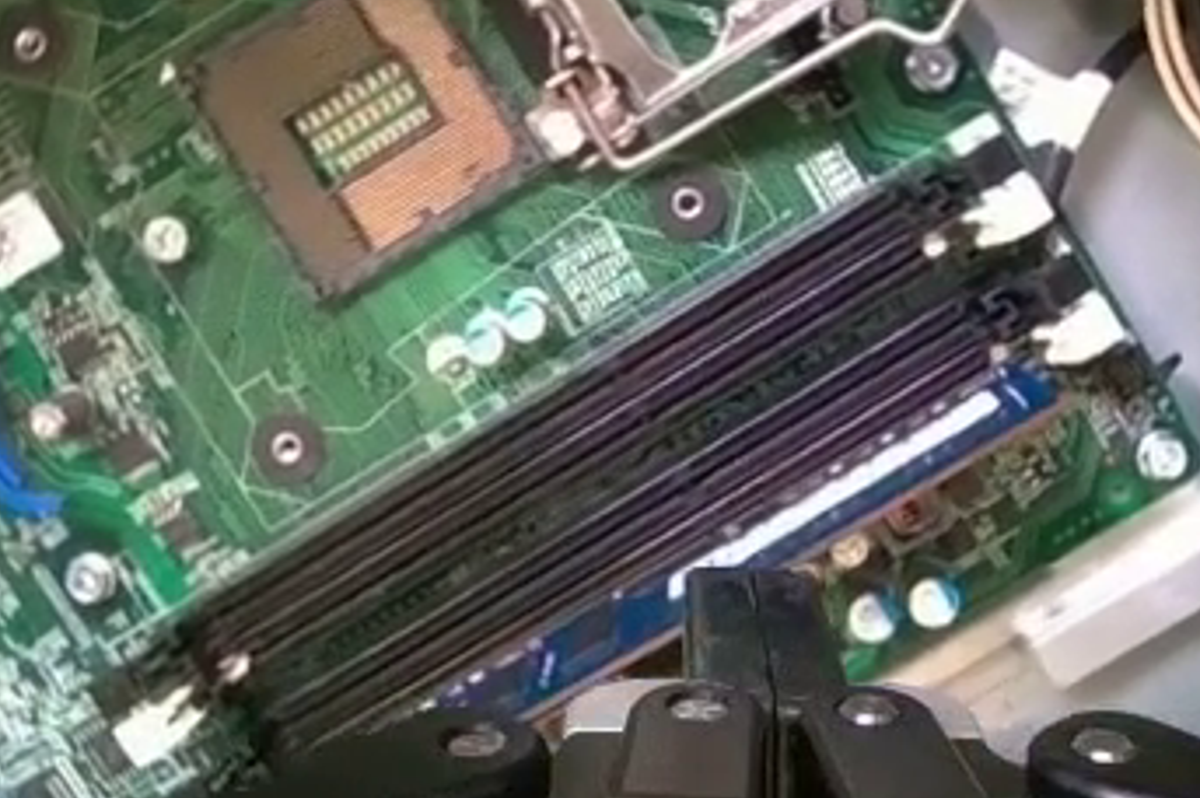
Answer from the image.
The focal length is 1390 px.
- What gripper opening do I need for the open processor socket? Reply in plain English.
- The open processor socket is approximately 0.039 metres in width.
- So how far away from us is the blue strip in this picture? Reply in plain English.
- The scene depth at the blue strip is 0.194 metres.
